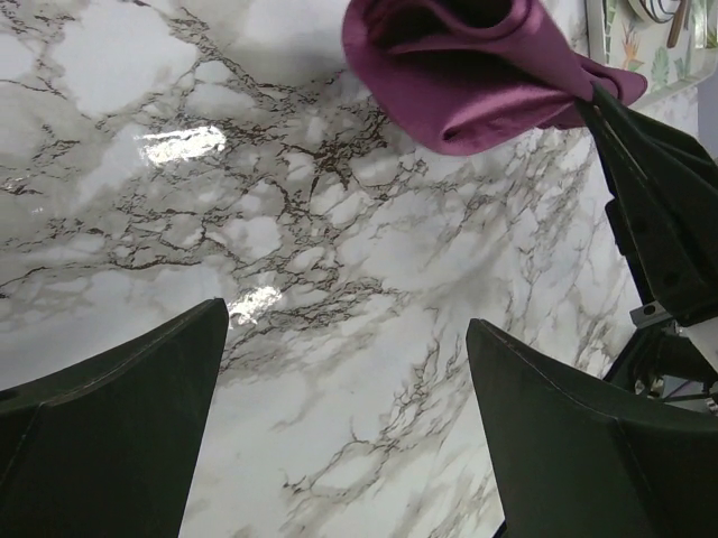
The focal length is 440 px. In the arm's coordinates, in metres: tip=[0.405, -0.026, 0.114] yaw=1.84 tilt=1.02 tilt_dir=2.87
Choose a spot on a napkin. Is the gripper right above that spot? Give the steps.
Napkin: at (467, 73)
Going straight down, the gripper lands at: (229, 304)
Error right in the picture ≈ 0.071 m
Error up in the picture ≈ 0.104 m
Picture right, in the arm's axes = (cos(yaw), sin(yaw)) = (cos(1.84), sin(1.84)) = (-0.266, 0.964)
Picture up, in the arm's axes = (-sin(yaw), cos(yaw)) = (-0.964, -0.266)
Move = error right × picture right + error up × picture up = 0.071 × (-0.266, 0.964) + 0.104 × (-0.964, -0.266) = (-0.119, 0.041) m
Goal = tip + move = (0.405, -0.026) + (-0.119, 0.041) = (0.286, 0.015) m
Distance to move = √((-0.119)² + 0.041²) = 0.126 m
Lined up (within 0.02 m)? 0.126 ≥ 0.02, so no
